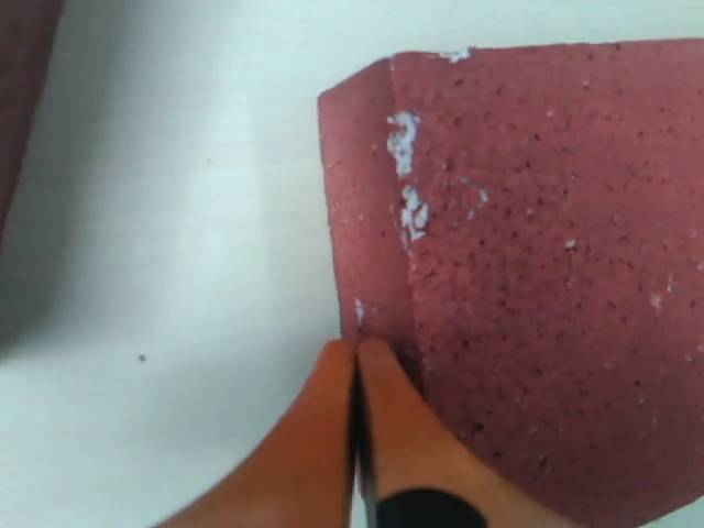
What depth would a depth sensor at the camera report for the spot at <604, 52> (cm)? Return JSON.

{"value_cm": 12.3}

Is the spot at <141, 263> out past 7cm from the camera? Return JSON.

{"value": true}

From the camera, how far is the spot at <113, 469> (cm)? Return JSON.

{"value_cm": 14.0}

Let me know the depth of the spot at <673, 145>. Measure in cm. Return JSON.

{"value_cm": 13.0}

